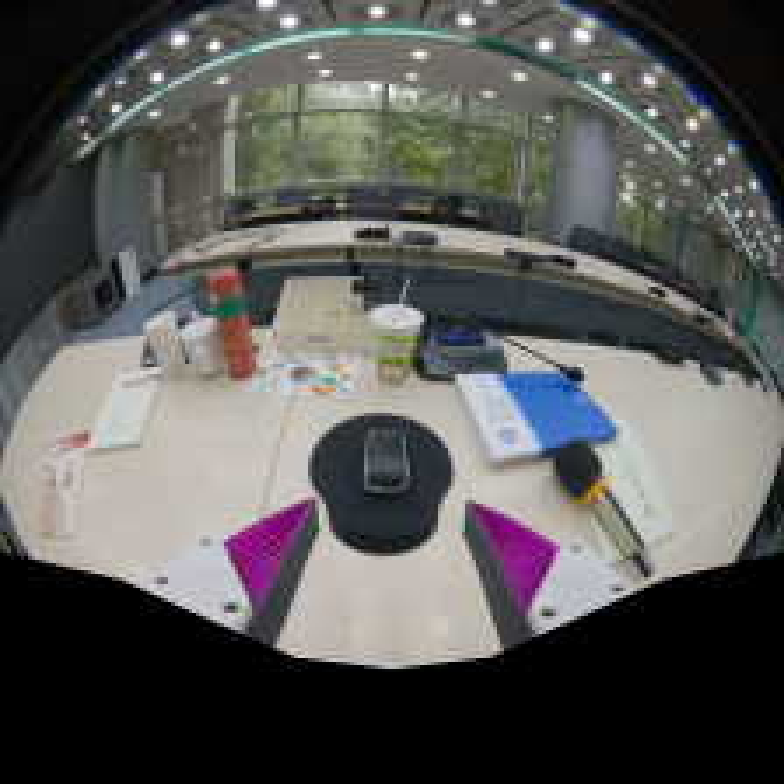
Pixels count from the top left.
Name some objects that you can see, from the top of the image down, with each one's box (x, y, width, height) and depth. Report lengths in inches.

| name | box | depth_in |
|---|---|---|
| black conference microphone | [504, 248, 74, 22] | 59.3 |
| red bottle | [206, 266, 50, 116] | 17.9 |
| beige storage box | [273, 276, 98, 78] | 25.9 |
| plastic drink cup | [371, 304, 53, 81] | 19.4 |
| white cup | [144, 312, 42, 70] | 19.1 |
| white cup | [178, 312, 42, 66] | 19.6 |
| black conference microphone | [441, 312, 143, 73] | 22.1 |
| colorful sticker sheet | [252, 354, 108, 45] | 23.5 |
| blue and white book | [455, 371, 165, 95] | 19.7 |
| black mouse pad | [308, 413, 147, 143] | 13.9 |
| black conference microphone | [553, 441, 101, 137] | 14.5 |

